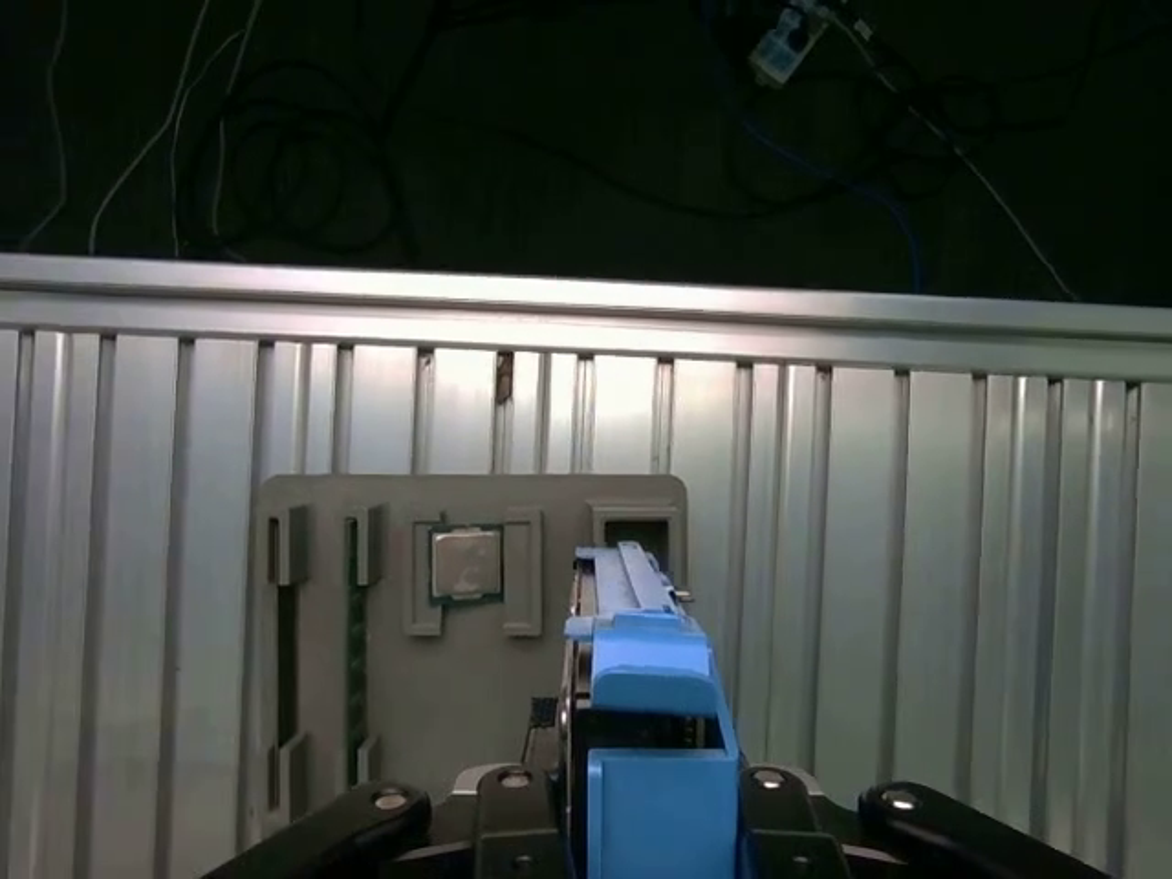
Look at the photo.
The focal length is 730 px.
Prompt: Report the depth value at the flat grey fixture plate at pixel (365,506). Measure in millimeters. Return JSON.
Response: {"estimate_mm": 334}

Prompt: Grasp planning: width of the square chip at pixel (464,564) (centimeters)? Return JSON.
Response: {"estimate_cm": 3.3}

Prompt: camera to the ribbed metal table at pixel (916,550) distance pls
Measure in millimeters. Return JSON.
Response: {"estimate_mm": 365}

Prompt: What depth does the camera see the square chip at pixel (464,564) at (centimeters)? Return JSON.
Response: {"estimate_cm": 34.4}

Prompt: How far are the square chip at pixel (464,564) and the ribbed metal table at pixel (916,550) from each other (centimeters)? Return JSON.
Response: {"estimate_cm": 22.6}

